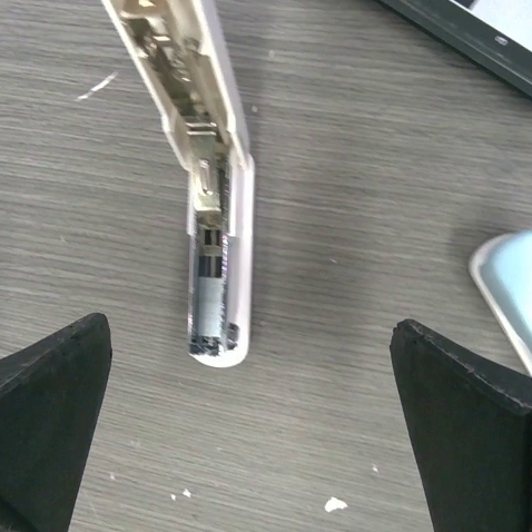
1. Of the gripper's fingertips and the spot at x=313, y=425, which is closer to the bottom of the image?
The spot at x=313, y=425
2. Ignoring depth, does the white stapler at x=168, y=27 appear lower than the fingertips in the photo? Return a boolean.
False
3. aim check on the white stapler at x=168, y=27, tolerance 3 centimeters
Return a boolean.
False
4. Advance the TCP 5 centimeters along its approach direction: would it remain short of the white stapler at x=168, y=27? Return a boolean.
True
